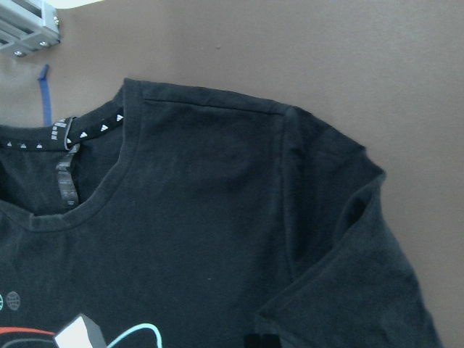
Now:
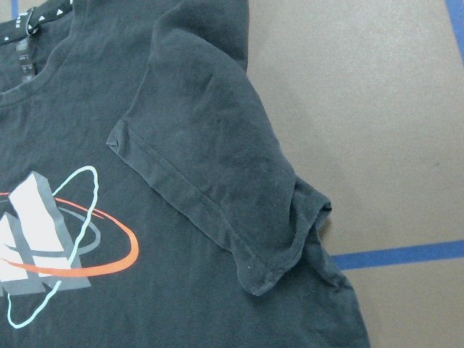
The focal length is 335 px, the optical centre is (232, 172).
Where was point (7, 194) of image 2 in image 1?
[53, 335]
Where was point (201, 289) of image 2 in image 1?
out of view
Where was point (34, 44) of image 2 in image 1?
[75, 162]
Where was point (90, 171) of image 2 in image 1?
[152, 331]
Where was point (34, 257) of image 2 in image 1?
out of view
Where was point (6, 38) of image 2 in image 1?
[39, 146]
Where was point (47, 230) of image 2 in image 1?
out of view
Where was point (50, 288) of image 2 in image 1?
out of view
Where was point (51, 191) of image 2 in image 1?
[105, 343]
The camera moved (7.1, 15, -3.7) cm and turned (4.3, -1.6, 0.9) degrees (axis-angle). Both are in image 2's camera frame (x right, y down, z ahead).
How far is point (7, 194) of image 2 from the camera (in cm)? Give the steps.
Match in image 1: (53, 335)
Lens distortion: small
Without the rotation = (53, 335) rotated by (-4.3, 1.6, -0.9) degrees = (61, 367)
Disparity in y = 367 - 194 = 173 px
Pixels from centre = 367 - 172 = 195 px
Depth = (focal length * move down - pixels from centre * move ahead) / disparity = (335 * 15 - 195 * (-3.7)) / 173 = (5025 - (-721.5)) / 173 = 5746.5 / 173 = 33.2 cm
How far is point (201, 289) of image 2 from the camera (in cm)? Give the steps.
Match in image 1: out of view, so can't triangulate
Depth ~ 24.8 cm
